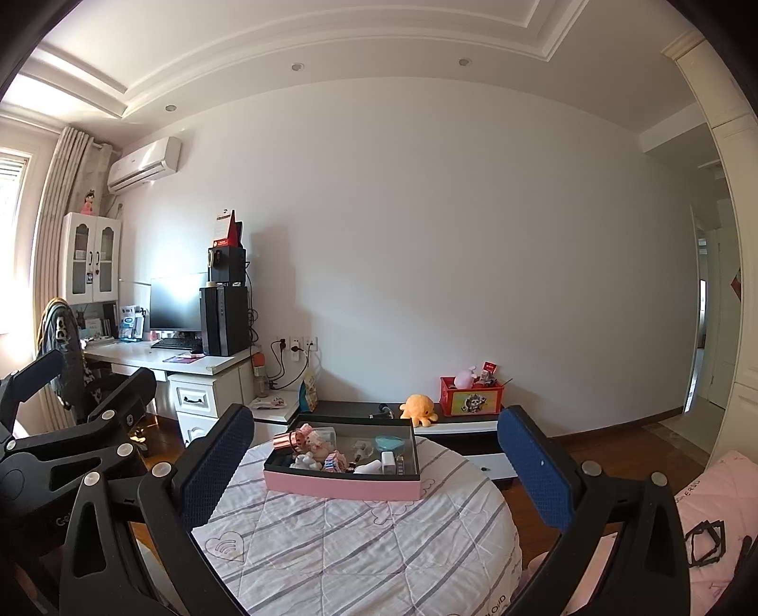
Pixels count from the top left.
In the camera image, is it false that the yellow plush toy near <417, 407> isn't on the dark monitor near <177, 303>'s left? no
Is more or less of the dark monitor near <177, 303> found on the photo's left half than on its right half? more
